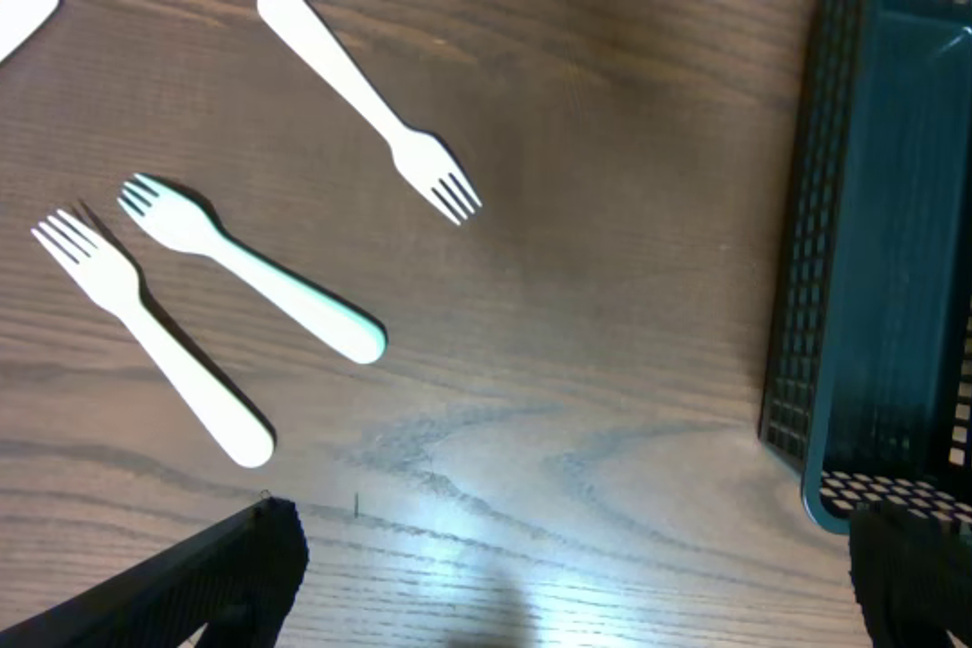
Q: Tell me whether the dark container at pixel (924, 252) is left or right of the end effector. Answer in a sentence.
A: The side of the gripper that the dark container at pixel (924, 252) is on is the right.
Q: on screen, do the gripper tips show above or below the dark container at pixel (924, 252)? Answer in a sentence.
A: The gripper tips appear below the dark container at pixel (924, 252) in the photo.
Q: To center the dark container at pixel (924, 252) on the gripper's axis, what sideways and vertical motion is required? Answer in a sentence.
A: Aligning the claw with the dark container at pixel (924, 252) in the gripper frame takes 20.7 centimeters right and 3.9 centimeters down.
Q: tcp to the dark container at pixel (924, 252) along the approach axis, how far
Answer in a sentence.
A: The forward offset of the dark container at pixel (924, 252) from the gripper's fingertips along the tool axis is 25.1 centimeters.
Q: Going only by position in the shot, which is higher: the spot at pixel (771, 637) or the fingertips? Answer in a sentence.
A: In the shot, the fingertips appear higher than the spot at pixel (771, 637).
